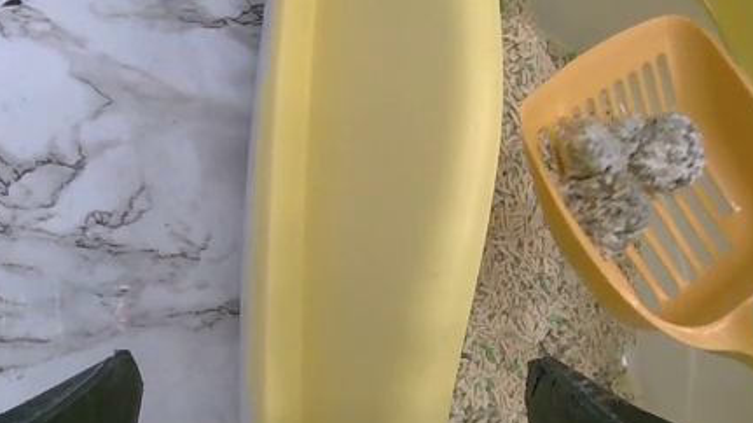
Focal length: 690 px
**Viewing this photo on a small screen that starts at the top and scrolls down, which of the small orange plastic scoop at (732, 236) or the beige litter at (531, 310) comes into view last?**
The beige litter

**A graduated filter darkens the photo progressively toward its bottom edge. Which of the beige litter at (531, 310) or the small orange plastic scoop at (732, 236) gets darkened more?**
The beige litter

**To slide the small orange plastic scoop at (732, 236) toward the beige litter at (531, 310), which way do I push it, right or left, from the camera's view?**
Left

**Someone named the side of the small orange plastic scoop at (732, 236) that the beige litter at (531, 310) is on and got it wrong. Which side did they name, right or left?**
Right

